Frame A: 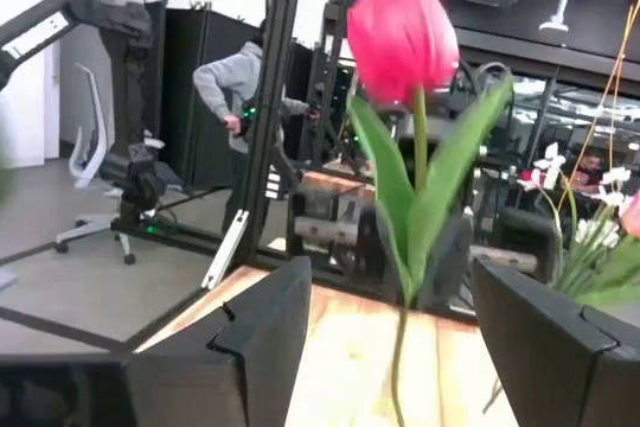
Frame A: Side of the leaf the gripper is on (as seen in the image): left
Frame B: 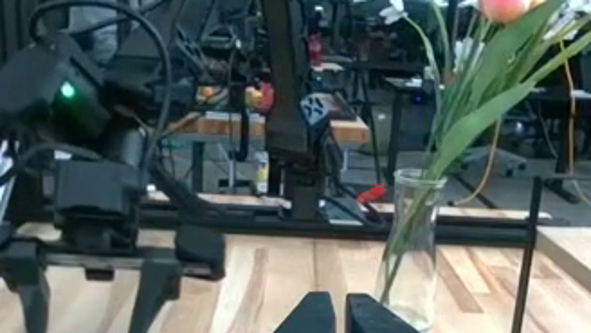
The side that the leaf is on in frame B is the right.
